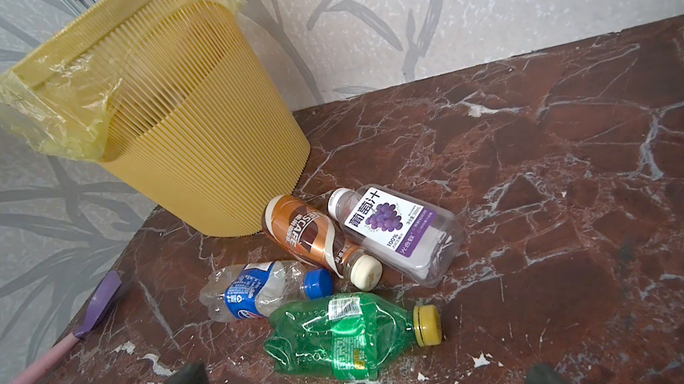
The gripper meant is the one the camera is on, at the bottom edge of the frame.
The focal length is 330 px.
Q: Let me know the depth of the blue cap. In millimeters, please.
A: 346 mm
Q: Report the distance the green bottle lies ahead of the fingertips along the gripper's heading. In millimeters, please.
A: 146 mm
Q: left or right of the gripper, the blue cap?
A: Left
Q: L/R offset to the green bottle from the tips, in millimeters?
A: Left 17 mm
